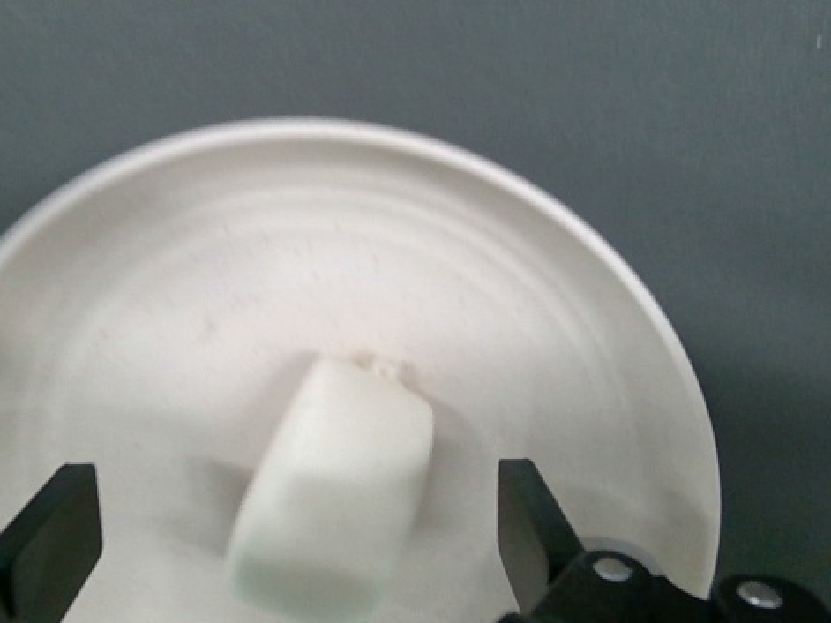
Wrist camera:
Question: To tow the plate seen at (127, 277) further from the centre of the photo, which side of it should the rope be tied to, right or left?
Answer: left

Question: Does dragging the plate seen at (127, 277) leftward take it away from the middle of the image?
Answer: yes

